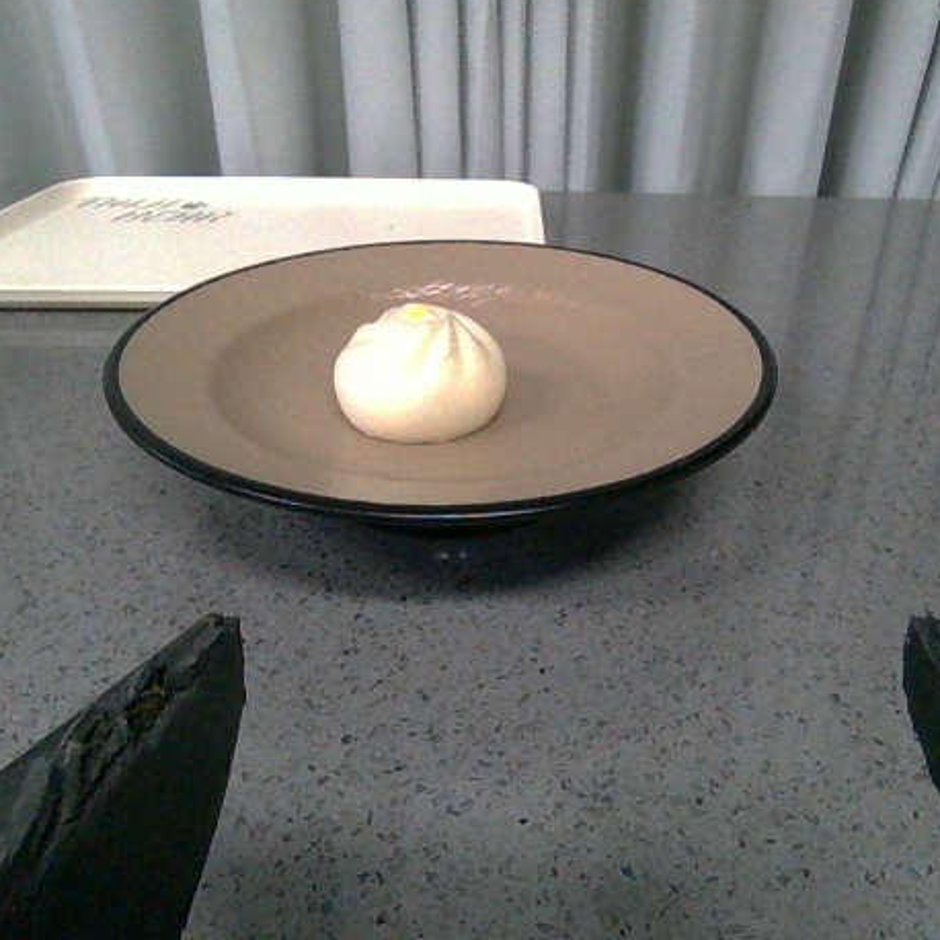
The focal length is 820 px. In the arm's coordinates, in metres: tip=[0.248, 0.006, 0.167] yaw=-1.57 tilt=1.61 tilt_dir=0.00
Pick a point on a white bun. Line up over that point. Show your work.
White bun: pixel (421, 374)
Where the gripper would land: below the picture
Error right in the picture ~ -0.030 m
Error up in the picture ~ 0.162 m
Picture right, in the arm's axes = (cos(yaw), sin(yaw)) = (cos(-1.57), sin(-1.57)) = (0.001, -1.000)
Picture up, in the arm's axes = (-sin(yaw), cos(yaw)) = (1.000, 0.001)
Move = error right * picture right + error up * picture up = -0.030 * (0.001, -1.000) + 0.162 * (1.000, 0.001) = (0.162, 0.030) m
Goal = tip + move = (0.248, 0.006) + (0.162, 0.030) = (0.410, 0.036) m
Length of the move = sqrt(0.162**2 + 0.030**2) = 0.165 m
Lined up before moving (within 0.02 m)? 0.165 >= 0.02, so no
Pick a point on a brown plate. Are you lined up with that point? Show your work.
Brown plate: pixel (612, 366)
Where the gripper would land: below the picture
Error right in the picture ~ 0.038 m
Error up in the picture ~ 0.219 m
Picture right, in the arm's axes = (cos(yaw), sin(yaw)) = (cos(-1.57), sin(-1.57)) = (0.001, -1.000)
Picture up, in the arm's axes = (-sin(yaw), cos(yaw)) = (1.000, 0.001)
Move = error right * picture right + error up * picture up = 0.038 * (0.001, -1.000) + 0.219 * (1.000, 0.001) = (0.219, -0.038) m
Goal = tip + move = (0.248, 0.006) + (0.219, -0.038) = (0.467, -0.032) m
Length of the move = sqrt(0.219**2 + (-0.038)**2) = 0.222 m
Lined up (within 0.02 m)? 0.222 >= 0.02, so no
